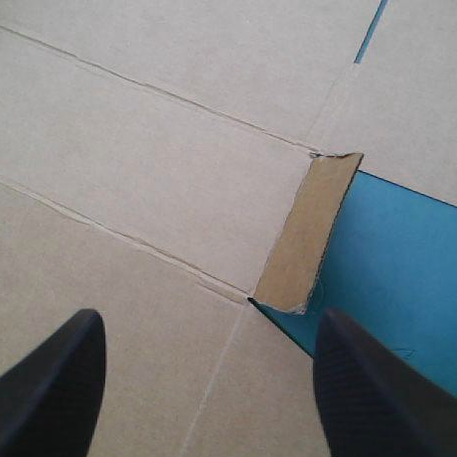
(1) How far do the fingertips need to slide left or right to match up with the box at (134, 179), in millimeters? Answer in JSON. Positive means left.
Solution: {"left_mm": 47}
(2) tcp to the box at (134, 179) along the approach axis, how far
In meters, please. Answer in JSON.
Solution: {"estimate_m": 0.213}
